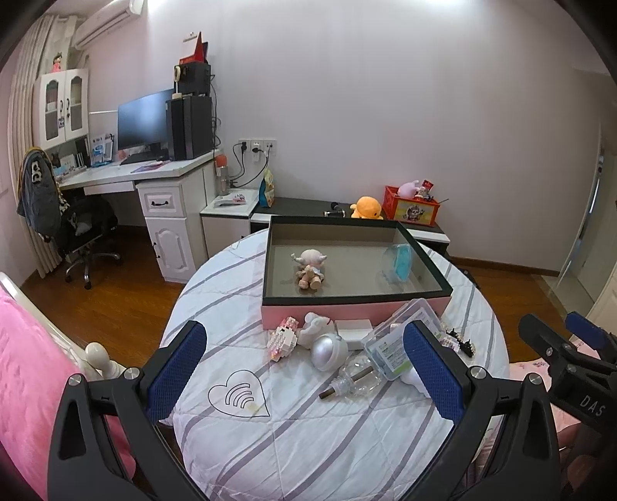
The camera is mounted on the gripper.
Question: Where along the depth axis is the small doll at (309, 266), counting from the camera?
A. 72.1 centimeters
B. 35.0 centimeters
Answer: B

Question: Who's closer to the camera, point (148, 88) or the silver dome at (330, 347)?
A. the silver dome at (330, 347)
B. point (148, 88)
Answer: A

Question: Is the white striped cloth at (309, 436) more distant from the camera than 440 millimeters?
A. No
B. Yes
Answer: A

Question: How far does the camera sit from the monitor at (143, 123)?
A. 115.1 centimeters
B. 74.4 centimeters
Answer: A

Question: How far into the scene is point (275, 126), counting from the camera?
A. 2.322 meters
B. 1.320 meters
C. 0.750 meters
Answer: B

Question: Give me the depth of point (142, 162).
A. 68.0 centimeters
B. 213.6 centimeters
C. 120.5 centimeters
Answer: C

